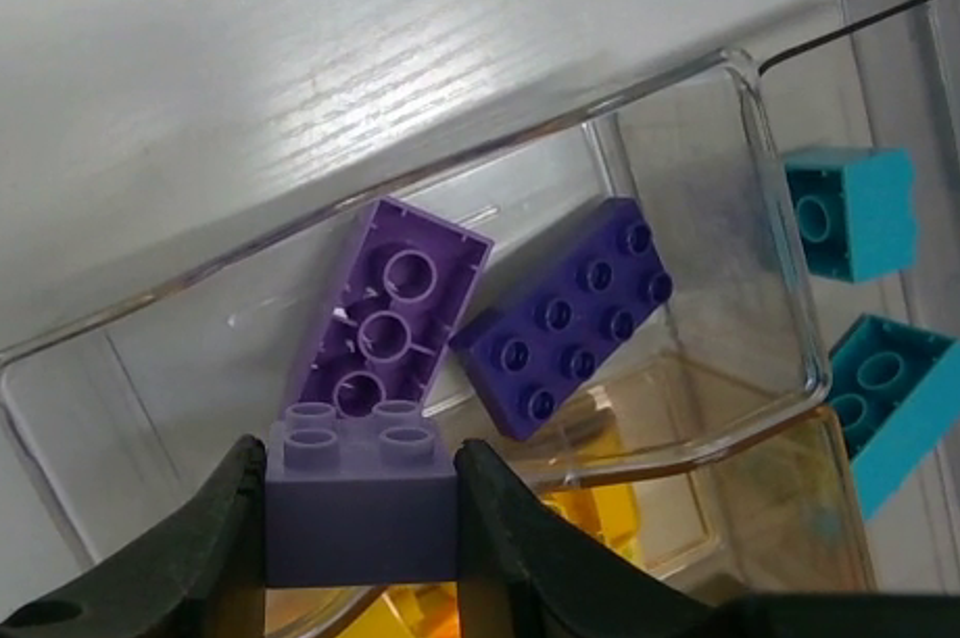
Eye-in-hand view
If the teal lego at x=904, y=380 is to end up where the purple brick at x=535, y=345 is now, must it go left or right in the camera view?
left

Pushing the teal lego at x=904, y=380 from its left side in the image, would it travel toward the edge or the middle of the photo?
the edge

